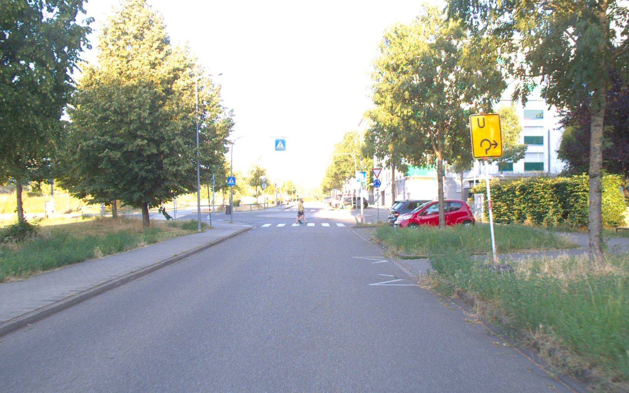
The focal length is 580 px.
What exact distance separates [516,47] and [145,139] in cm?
2072

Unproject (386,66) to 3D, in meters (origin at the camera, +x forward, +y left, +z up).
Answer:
(20.55, -2.55, 4.39)

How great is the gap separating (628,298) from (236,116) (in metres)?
24.5

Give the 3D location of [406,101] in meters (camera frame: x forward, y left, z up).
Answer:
(23.54, -3.74, 3.67)

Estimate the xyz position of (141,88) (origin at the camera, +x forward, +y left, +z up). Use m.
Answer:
(25.93, 7.65, 4.52)

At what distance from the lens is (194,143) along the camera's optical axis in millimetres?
29527

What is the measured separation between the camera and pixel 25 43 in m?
10.3

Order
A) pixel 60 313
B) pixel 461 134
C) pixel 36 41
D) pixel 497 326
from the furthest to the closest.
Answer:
pixel 461 134 > pixel 36 41 > pixel 60 313 > pixel 497 326

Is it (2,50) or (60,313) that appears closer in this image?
(60,313)

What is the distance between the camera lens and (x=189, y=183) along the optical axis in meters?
29.6

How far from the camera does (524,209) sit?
26914 millimetres

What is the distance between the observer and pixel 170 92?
92.4 feet

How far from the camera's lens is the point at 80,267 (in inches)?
515

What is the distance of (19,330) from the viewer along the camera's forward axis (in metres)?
7.40

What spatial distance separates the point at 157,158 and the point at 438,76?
1430cm

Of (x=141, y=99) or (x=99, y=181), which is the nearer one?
(x=141, y=99)

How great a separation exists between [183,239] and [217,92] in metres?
9.74

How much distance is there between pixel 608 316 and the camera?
18.1 ft

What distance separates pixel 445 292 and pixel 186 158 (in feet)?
65.3

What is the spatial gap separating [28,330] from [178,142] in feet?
66.2

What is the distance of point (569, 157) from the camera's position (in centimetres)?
2855

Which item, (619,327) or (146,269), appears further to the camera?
(146,269)

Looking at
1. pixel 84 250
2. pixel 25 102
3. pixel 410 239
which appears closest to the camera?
pixel 25 102
